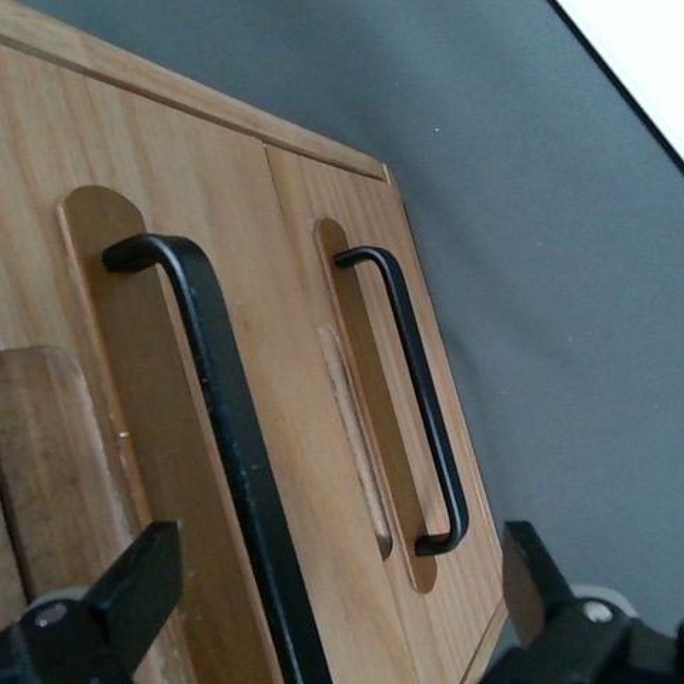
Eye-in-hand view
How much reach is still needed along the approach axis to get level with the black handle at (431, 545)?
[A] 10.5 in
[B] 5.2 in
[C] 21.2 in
[B]
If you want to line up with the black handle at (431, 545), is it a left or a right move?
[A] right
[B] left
[A]
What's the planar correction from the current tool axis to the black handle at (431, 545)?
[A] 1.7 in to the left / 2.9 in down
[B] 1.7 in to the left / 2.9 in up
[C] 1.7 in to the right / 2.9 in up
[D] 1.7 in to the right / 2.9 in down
[D]
